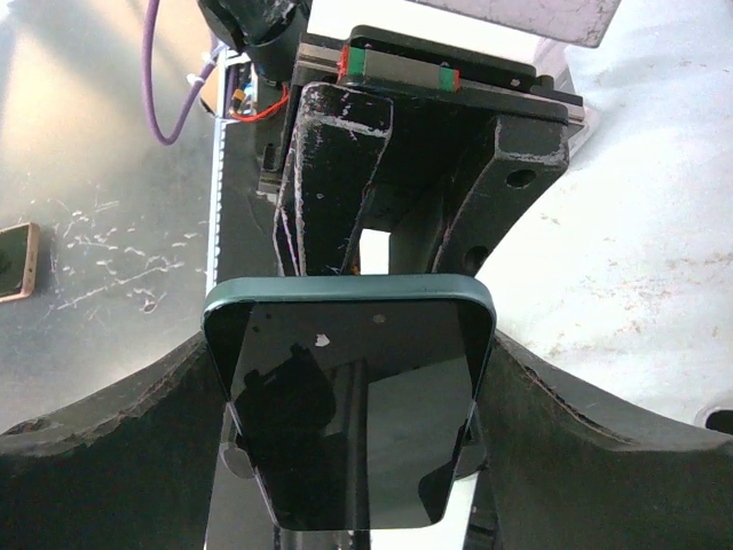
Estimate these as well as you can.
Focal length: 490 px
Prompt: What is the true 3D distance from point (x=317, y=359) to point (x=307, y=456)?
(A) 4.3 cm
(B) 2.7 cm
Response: A

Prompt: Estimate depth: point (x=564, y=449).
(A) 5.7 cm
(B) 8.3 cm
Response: B

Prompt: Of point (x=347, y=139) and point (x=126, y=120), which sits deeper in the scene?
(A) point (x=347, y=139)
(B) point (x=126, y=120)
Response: B

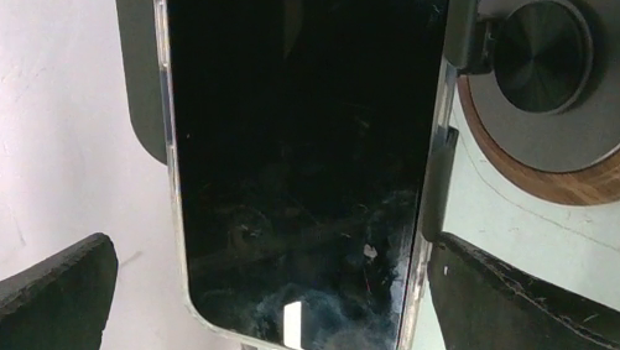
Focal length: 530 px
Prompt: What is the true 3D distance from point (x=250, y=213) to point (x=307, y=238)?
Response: 1.7 cm

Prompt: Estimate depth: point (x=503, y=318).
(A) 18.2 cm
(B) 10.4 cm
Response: B

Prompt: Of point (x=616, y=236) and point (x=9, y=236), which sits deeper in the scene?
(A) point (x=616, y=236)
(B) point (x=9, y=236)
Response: B

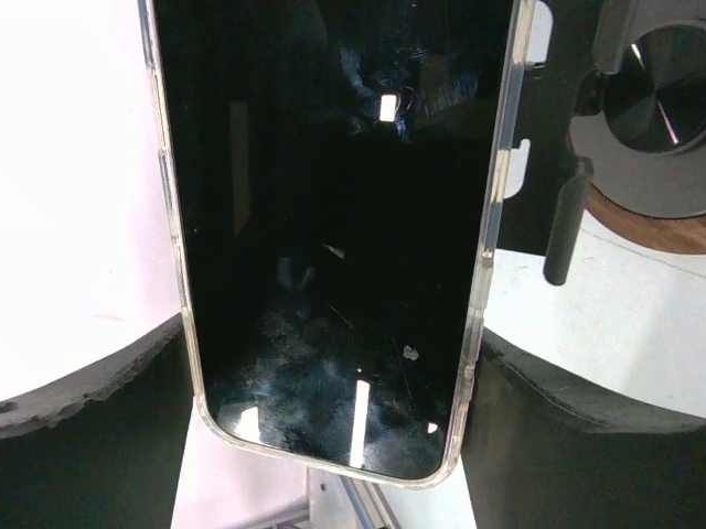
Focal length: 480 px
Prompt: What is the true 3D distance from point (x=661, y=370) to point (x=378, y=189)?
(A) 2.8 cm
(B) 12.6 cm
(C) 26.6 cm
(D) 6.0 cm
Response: B

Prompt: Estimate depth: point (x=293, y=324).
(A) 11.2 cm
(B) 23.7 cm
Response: A

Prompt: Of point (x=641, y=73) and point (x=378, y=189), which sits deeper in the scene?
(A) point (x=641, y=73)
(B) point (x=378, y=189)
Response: A

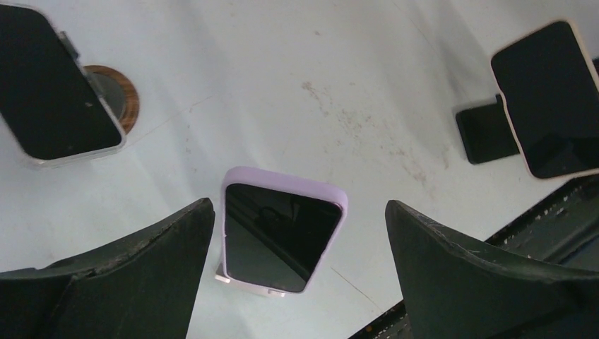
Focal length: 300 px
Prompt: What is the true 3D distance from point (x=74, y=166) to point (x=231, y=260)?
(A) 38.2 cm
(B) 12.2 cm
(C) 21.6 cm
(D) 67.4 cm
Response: C

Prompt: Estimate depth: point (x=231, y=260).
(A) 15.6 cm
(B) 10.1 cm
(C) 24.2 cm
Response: C

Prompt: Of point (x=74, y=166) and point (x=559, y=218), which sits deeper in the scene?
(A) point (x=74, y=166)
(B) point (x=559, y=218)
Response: B

